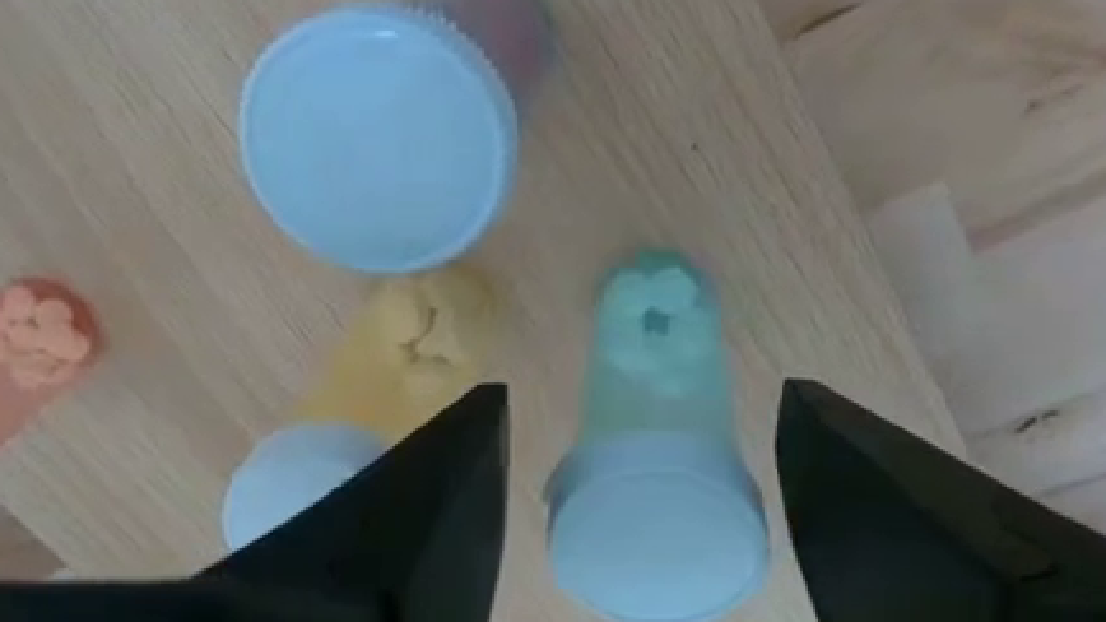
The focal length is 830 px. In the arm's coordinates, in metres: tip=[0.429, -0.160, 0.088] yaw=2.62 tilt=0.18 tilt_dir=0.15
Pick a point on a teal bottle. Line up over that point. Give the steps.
Teal bottle: at (653, 447)
Where the gripper would land: (651, 414)
Gap right in the image: about 0.000 m
Gap up in the image: about 0.004 m
Image right, in the arm's axes = (cos(yaw), sin(yaw)) = (cos(2.62), sin(2.62)) = (-0.867, 0.498)
Image up, in the arm's axes = (-sin(yaw), cos(yaw)) = (-0.498, -0.867)
Move = gap right * image right + gap up * image up = 0.000 * (-0.867, 0.498) + 0.004 * (-0.498, -0.867) = (-0.002, -0.003) m
New position = tip + move = (0.429, -0.160) + (-0.002, -0.003) = (0.427, -0.163) m
Distance to move = sqrt((-0.002)^2 + (-0.003)^2) = 0.004 m
Lined up before the move (within 0.02 m)? 0.004 < 0.02, so yes
